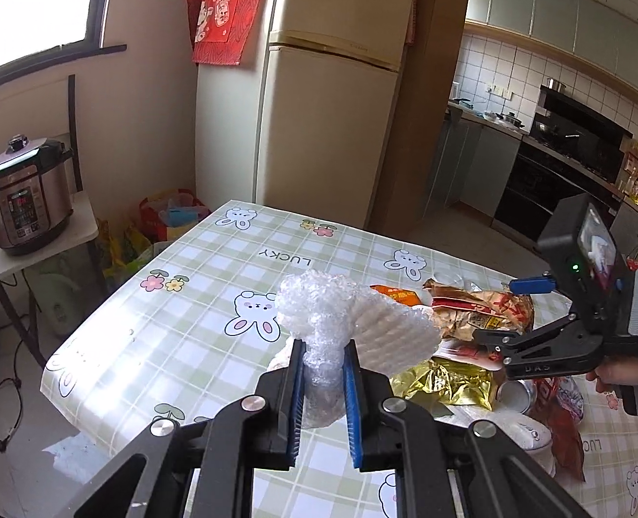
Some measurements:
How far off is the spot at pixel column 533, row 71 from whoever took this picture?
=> 1716 millimeters
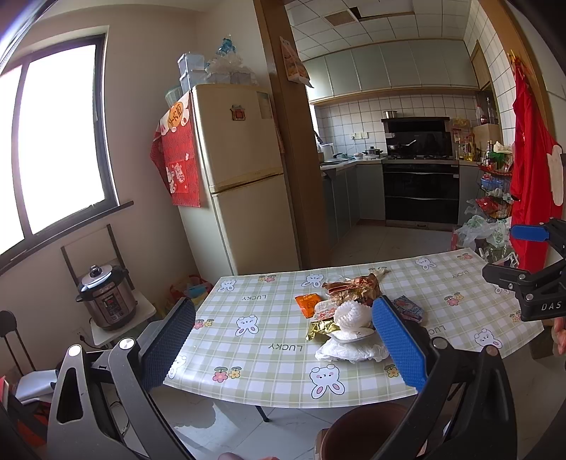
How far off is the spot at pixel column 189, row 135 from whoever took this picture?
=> 862 millimeters
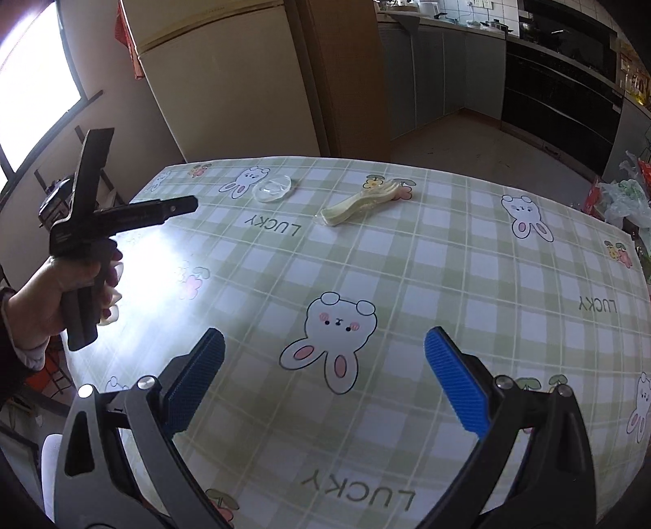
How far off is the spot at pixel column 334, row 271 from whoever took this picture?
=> 275 millimeters
